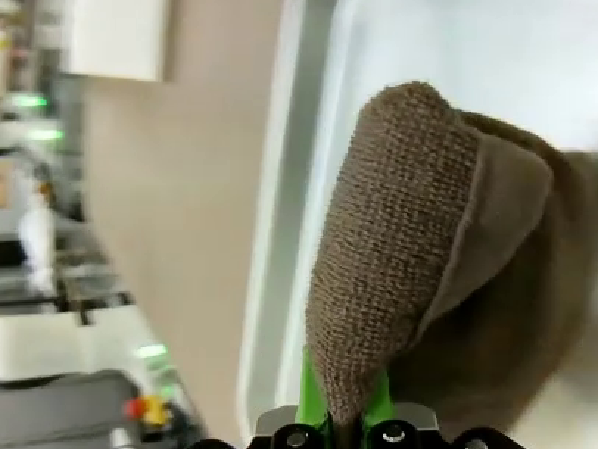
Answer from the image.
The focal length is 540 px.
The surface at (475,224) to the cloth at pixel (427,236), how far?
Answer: They're about 1.0 centimetres apart.
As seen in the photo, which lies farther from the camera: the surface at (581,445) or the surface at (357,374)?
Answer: Probably the surface at (581,445).
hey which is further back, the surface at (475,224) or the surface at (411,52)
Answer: The more distant is the surface at (411,52).
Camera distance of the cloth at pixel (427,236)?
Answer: 10.3 centimetres or so.
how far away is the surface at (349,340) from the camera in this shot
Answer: I'd say 10.9 centimetres.
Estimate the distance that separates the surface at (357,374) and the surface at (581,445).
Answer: Around 16.4 centimetres.
